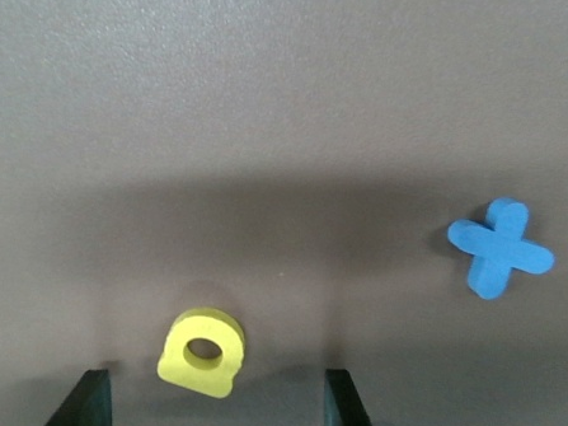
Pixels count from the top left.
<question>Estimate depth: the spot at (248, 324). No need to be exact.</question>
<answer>approximately 16 centimeters</answer>
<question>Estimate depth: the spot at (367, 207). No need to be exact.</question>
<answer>approximately 15 centimeters</answer>
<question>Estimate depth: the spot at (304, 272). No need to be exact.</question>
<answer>approximately 16 centimeters</answer>
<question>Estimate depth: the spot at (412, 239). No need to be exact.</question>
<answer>approximately 16 centimeters</answer>
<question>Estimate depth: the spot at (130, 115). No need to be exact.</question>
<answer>approximately 14 centimeters</answer>
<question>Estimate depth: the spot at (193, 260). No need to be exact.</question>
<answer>approximately 15 centimeters</answer>
